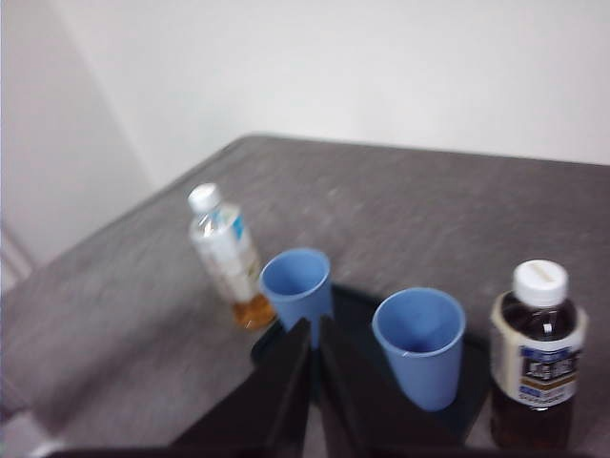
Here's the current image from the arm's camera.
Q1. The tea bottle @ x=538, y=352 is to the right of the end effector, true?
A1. Yes

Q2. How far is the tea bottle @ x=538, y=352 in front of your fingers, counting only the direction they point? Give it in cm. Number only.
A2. 14.1

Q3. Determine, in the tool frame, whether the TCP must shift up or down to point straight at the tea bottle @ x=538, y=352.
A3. down

